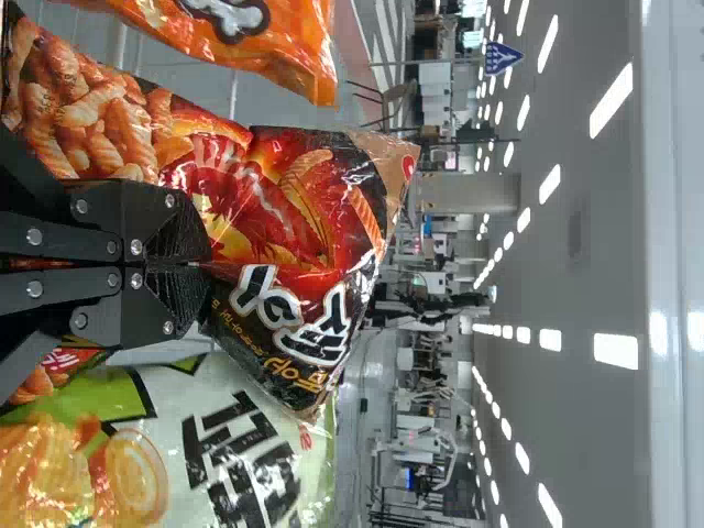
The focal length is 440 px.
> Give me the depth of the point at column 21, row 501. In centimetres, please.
17.1 cm
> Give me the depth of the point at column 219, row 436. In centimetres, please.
22.3 cm
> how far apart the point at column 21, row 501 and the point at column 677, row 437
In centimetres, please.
29.2 cm
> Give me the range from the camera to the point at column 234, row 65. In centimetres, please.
24.7 cm
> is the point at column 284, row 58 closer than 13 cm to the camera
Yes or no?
No
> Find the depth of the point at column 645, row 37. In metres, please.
0.237 m
